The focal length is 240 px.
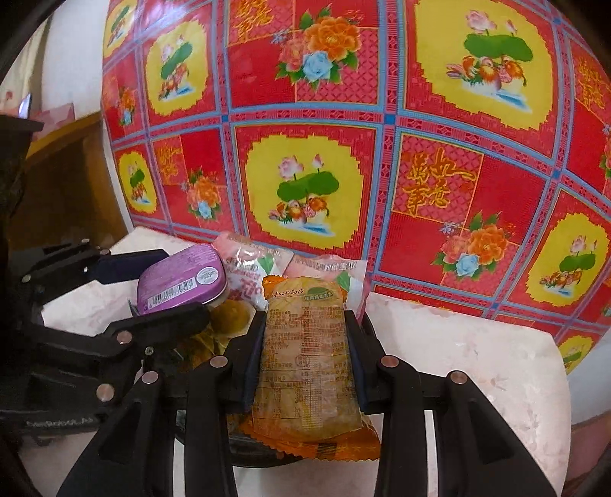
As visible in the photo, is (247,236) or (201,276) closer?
(201,276)

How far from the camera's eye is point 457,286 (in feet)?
0.629

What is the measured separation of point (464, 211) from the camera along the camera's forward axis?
0.153 m

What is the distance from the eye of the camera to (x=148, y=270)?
12.6 centimetres

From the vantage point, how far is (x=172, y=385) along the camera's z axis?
6.5cm

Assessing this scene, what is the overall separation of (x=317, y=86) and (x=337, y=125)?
0.113 feet

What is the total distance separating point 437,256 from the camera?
0.185 metres

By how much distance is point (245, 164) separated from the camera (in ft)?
0.684

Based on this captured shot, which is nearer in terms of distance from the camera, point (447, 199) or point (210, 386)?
point (210, 386)

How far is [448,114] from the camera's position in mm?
119

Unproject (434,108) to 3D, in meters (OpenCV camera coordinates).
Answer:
(0.088, -0.102, 0.120)

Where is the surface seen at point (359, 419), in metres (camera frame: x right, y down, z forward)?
(0.019, 0.058, 0.067)

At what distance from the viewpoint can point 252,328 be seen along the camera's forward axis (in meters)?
0.101

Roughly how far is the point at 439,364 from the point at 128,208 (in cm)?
52.0

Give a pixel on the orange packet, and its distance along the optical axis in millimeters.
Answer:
(305, 356), 88 millimeters

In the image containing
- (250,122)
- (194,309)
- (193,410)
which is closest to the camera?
(193,410)

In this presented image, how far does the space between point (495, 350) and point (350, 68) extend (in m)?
0.258

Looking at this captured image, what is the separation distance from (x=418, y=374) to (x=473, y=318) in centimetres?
16.9
